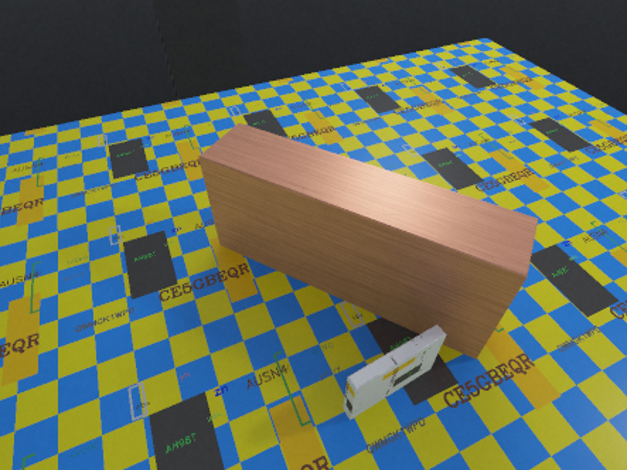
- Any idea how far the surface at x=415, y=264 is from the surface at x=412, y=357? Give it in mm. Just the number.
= 59
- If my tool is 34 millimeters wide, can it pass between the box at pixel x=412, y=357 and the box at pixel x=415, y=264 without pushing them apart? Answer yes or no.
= No
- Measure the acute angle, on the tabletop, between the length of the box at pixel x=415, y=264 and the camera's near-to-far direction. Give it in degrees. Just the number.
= 62
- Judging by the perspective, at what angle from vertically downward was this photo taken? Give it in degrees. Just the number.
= 42
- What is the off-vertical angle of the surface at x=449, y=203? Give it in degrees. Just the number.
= 90
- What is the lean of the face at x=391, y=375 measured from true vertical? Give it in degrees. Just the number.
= 1
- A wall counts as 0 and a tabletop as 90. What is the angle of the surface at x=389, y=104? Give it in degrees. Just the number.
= 90
